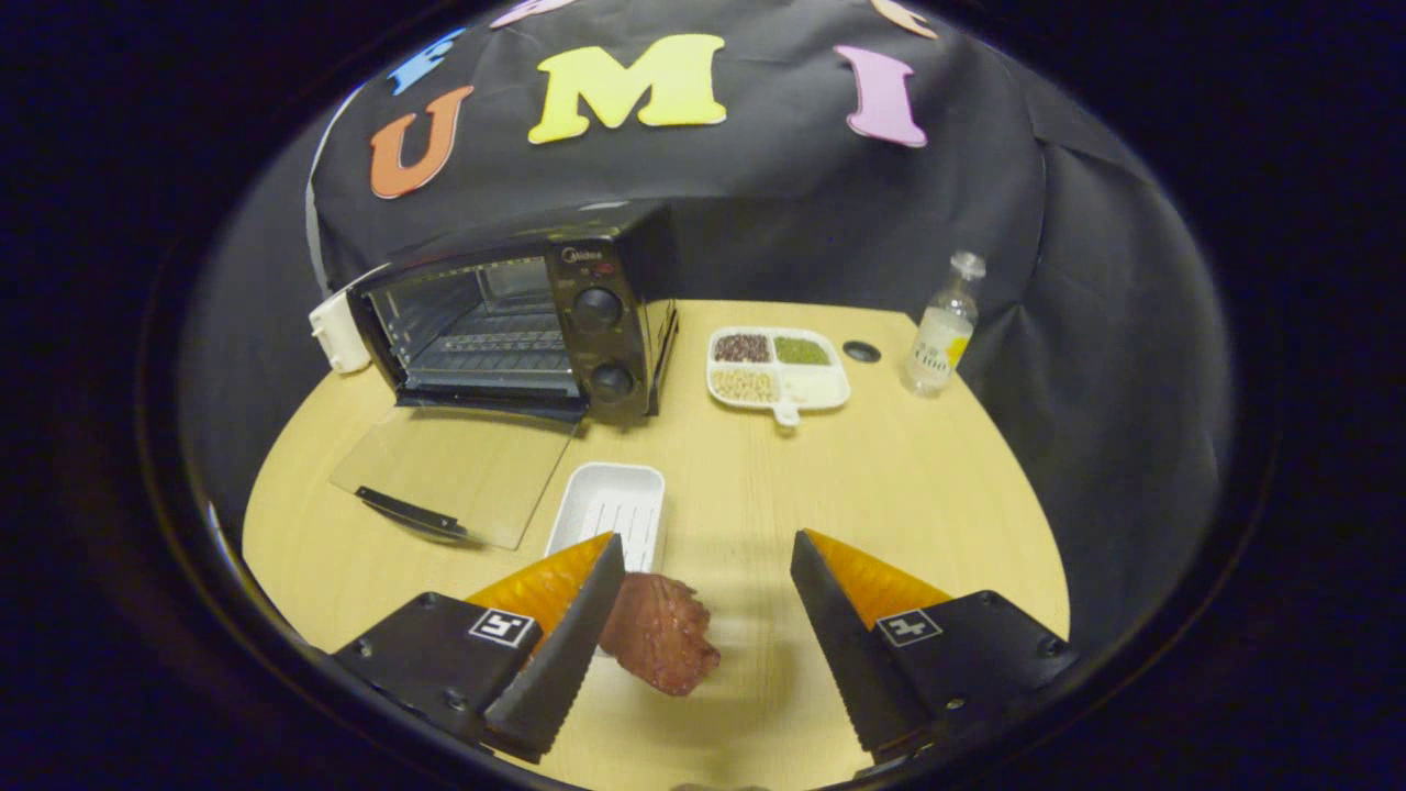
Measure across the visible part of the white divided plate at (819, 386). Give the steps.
Real span ~ 16.0 cm
Opposite edges: (706, 374), (847, 380)
Apparent span = sqrt((847 - 706)**2 + (380 - 374)**2) = 141 px
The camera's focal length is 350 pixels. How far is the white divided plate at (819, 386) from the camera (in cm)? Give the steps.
Distance from the camera = focal length * real span / apparent span = 350 * 16.0 / 141 = 39.7 cm
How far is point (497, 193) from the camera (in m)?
0.46
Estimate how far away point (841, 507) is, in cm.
26.7
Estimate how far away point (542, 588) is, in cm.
9.0
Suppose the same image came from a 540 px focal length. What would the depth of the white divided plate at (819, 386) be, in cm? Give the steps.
Distance from the camera = focal length * real span / apparent span = 540 * 16.0 / 141 = 61.3 cm
